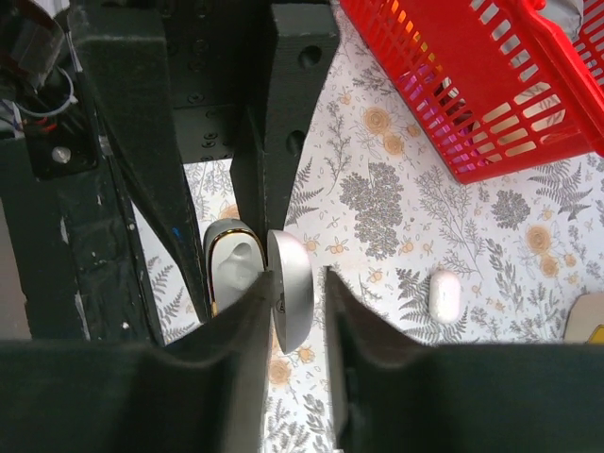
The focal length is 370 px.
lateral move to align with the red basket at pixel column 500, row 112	20 centimetres right
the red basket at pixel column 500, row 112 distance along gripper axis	26 centimetres
